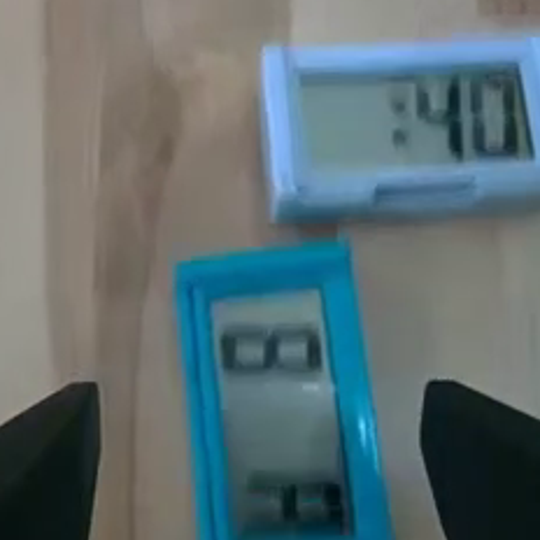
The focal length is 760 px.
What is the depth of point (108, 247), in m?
0.162
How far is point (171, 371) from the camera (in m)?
0.155
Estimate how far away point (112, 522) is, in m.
0.148
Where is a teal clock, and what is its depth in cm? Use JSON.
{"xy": [285, 417], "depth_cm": 13.9}
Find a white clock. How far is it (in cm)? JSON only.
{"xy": [417, 124], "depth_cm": 15.4}
